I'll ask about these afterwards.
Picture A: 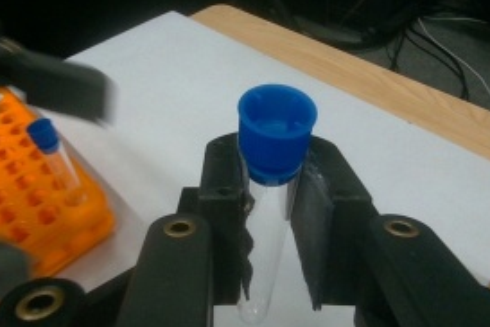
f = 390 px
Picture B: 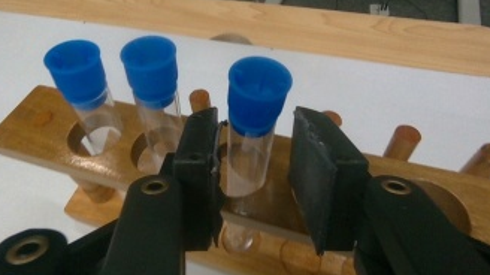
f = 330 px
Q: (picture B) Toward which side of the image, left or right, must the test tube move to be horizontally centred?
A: right
